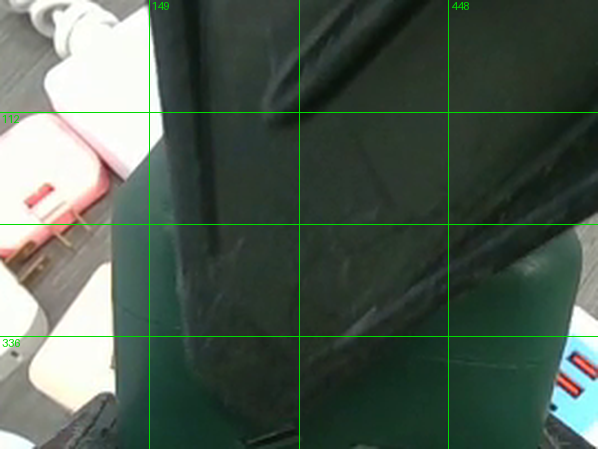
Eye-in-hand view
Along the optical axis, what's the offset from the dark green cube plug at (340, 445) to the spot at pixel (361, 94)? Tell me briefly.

Something like -0.029 m.

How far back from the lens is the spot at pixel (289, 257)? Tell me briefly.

The depth is 0.085 m.

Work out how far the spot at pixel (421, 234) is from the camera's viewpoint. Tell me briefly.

Around 0.081 m.

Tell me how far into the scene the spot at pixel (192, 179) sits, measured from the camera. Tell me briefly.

About 0.083 m from the camera.

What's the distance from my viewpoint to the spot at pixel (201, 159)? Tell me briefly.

It's 0.082 m away.

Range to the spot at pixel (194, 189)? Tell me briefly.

The spot at pixel (194, 189) sits about 0.083 m away.

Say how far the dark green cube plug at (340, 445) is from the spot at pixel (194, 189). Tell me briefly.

Approximately 0.041 m.

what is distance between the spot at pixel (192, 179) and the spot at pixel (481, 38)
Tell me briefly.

roughly 0.029 m

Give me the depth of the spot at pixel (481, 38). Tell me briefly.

0.073 m, roughly.

